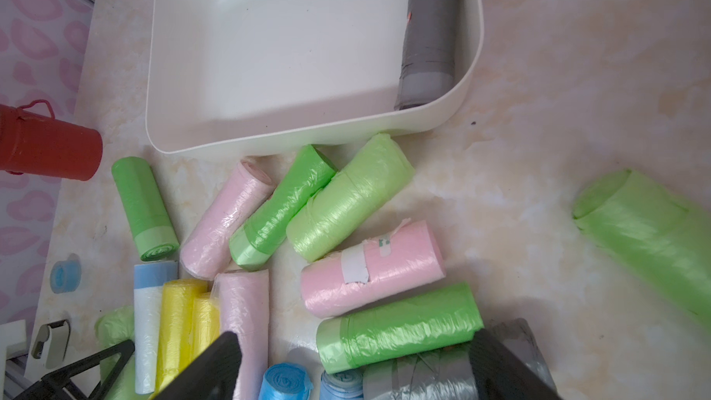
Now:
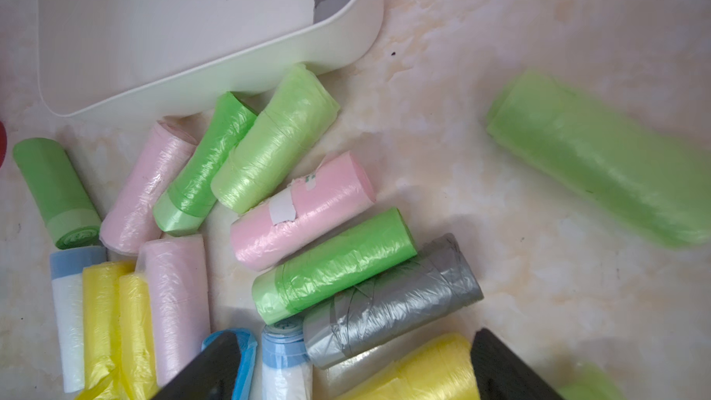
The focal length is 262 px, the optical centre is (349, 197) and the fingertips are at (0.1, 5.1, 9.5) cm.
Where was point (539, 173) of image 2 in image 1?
[627, 270]
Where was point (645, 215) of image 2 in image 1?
out of view
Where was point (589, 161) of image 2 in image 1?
[700, 285]
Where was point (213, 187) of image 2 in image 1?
[289, 235]
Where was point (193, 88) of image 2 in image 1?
[278, 141]
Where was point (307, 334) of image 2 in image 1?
[366, 392]
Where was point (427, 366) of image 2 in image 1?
out of view
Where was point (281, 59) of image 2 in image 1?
[367, 128]
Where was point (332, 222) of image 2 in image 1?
[400, 287]
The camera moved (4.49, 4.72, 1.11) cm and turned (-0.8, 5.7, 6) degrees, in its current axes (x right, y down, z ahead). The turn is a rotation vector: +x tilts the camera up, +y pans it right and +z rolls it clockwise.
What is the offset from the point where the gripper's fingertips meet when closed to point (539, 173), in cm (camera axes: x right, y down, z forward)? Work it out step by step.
In image 1: (627, 270)
Lens distortion: small, but non-square pixels can throw off triangulation
Depth: about 21.4 cm
Right of the camera: about 15.5 cm
Down from the camera: about -1.8 cm
From the fingertips = (right, down, depth) - fingertips = (15.5, -1.8, 21.4) - (0.1, 5.1, 9.5) = (15.4, -6.9, 11.9) cm
Would the fingertips close on that exact spot? no
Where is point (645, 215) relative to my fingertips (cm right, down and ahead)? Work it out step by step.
In image 1: out of view, so can't triangulate
Depth: about 16.4 cm
Right of the camera = (x - centre x) * depth / focal length = (645 - 349) * 16.4 / 262 = 18.5 cm
Down from the camera = (y - centre y) * depth / focal length = (215 - 197) * 16.4 / 262 = 1.1 cm
From the fingertips = (right, down, depth) - fingertips = (18.5, 1.1, 16.4) - (0.1, 5.1, 9.5) = (18.4, -4.0, 6.9) cm
Would the fingertips close on that exact spot? no
